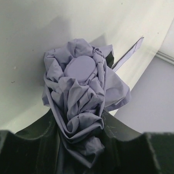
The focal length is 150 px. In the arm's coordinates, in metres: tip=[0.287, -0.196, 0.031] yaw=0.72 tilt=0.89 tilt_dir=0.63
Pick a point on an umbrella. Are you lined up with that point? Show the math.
Umbrella: at (80, 82)
Going straight down, the gripper lands at: (63, 91)
Offset right in the image ≈ -0.009 m (measured in the arm's xy plane; from this camera angle, the point appears right of the landing spot)
Offset up in the image ≈ 0.049 m
Image right, in the arm's axes = (cos(yaw), sin(yaw)) = (cos(0.72), sin(0.72)) = (0.752, 0.659)
Image up, in the arm's axes = (-sin(yaw), cos(yaw)) = (-0.659, 0.752)
Move = offset right * image right + offset up * image up = -0.009 * (0.752, 0.659) + 0.049 * (-0.659, 0.752) = (-0.039, 0.031) m
Target = tip + move = (0.287, -0.196) + (-0.039, 0.031) = (0.248, -0.165) m
Length of the move = sqrt((-0.039)^2 + 0.031^2) = 0.050 m
Lined up (within 0.02 m)? 0.050 >= 0.02, so no
